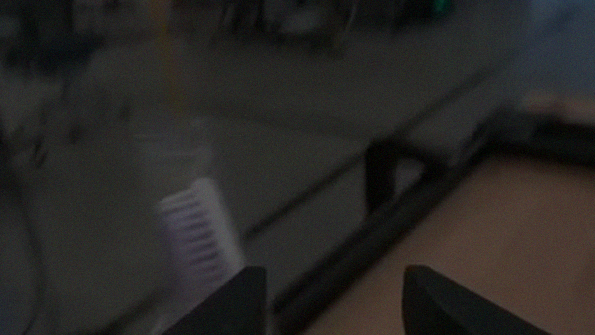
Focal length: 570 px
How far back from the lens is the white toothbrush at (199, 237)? ~0.13 meters
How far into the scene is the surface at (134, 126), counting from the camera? ~3.34 meters
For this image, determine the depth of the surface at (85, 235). ~2.20 meters
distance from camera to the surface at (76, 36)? ~3.25 meters
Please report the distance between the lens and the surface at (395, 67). ~3.75 meters
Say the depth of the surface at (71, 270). ~1.98 meters
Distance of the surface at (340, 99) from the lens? ~3.32 meters
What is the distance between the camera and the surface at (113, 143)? ~3.10 meters
